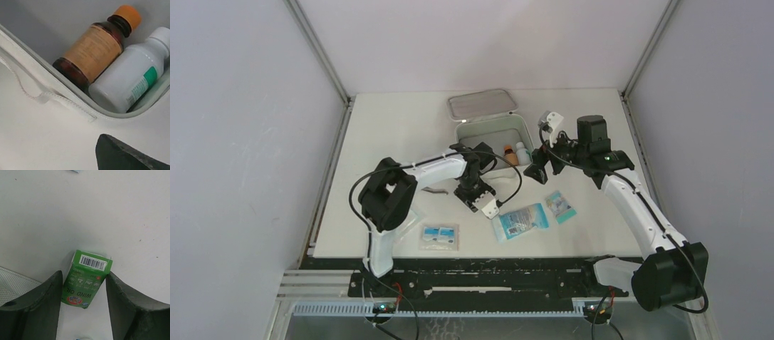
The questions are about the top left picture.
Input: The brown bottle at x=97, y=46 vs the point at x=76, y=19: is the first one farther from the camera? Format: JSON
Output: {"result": false}
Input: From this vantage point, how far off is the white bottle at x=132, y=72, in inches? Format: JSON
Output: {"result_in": 12}
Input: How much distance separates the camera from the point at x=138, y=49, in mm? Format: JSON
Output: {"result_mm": 324}
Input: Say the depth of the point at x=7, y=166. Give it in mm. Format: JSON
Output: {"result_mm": 325}
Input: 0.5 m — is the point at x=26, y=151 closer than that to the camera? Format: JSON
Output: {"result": true}
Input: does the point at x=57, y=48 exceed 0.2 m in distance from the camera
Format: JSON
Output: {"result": true}
